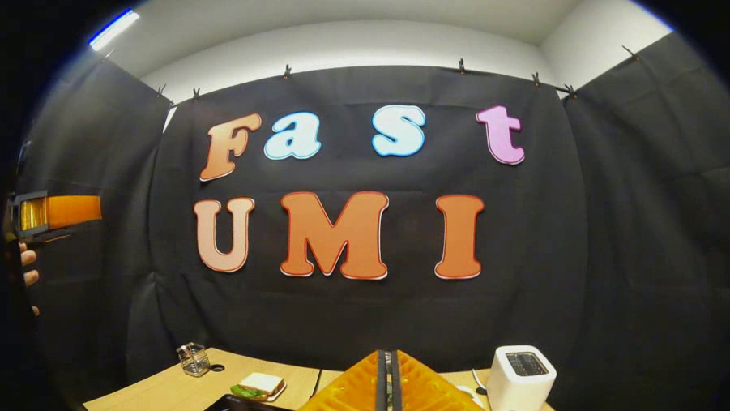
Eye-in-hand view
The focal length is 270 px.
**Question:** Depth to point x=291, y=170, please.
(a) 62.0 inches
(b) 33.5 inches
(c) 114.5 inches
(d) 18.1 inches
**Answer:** b

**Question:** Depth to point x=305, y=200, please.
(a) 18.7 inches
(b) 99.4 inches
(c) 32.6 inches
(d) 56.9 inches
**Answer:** c

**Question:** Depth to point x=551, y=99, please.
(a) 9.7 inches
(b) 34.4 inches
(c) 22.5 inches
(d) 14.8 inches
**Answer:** b

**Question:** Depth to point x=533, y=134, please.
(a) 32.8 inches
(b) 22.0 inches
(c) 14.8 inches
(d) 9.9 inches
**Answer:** a

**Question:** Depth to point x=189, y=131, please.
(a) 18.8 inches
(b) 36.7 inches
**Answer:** b

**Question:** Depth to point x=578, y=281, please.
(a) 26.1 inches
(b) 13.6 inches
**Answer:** a

